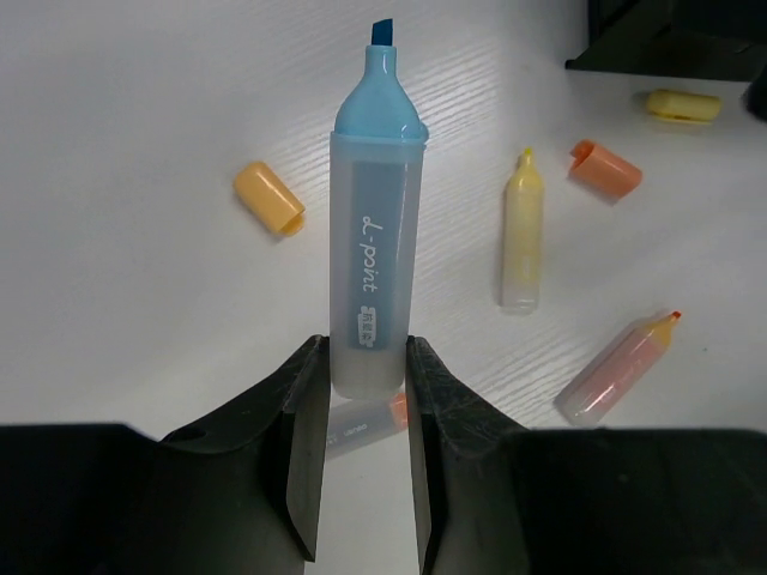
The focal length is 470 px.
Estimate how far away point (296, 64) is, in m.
0.285
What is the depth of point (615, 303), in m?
0.316
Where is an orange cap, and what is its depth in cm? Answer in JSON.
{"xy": [597, 167], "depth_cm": 29.9}
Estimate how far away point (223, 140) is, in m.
0.279
